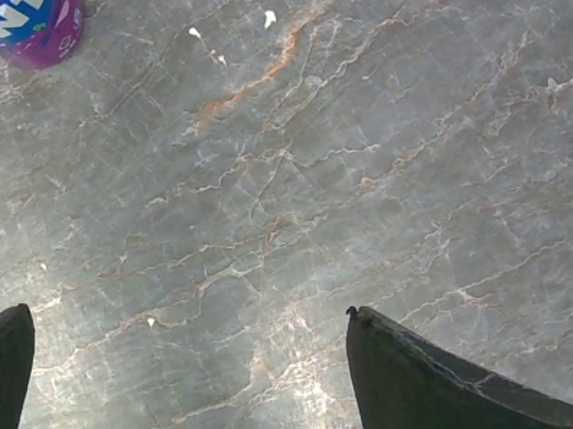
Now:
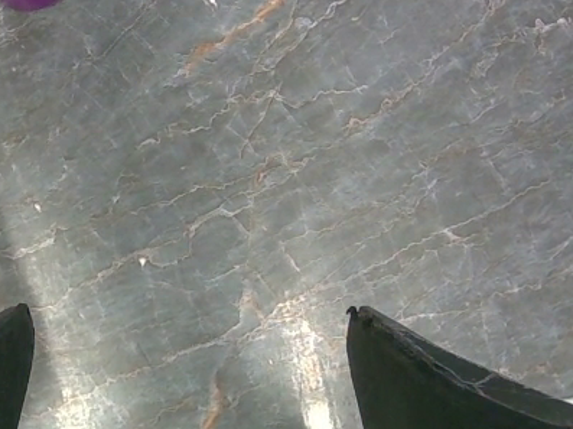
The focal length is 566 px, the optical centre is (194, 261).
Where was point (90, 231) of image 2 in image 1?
[97, 291]
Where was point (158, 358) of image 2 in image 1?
[167, 420]
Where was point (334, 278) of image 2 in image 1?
hidden
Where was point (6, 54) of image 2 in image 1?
[11, 111]
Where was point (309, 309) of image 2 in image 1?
[321, 370]
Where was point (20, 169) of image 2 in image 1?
[26, 228]
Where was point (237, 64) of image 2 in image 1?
[247, 122]
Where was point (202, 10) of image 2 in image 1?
[211, 68]
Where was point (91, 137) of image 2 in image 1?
[98, 196]
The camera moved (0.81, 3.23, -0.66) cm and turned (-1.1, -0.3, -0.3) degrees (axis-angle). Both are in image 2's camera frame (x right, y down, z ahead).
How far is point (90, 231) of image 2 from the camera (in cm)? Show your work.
Match in image 1: (97, 291)
Lens distortion: small
With the camera's turn undone = (97, 291) rotated by (1.1, 0.3, 0.3) degrees = (100, 280)
Parallax in y = 280 − 231 = 49 px
Pixels from centre = 280 − 261 = 19 px
Depth = (focal length × move down − pixels from centre × move ahead) ÷ parallax = (566 × 3.23 − 19 × (-0.66)) ÷ 49 = (1828.18 − (-12.54)) ÷ 49 = 1840.72 ÷ 49 = 37.6 cm
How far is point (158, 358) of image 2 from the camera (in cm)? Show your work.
Match in image 1: (167, 420)
Lens distortion: small
With the camera's turn undone = (167, 420) rotated by (1.1, 0.3, 0.3) degrees = (169, 408)
Parallax in y = 408 − 358 = 50 px
Pixels from centre = 408 − 261 = 147 px
Depth = (focal length × move down − pixels from centre × move ahead) ÷ parallax = (566 × 3.23 − 147 × (-0.66)) ÷ 50 = (1828.18 − (-97.02)) ÷ 50 = 1925.2 ÷ 50 = 38.5 cm
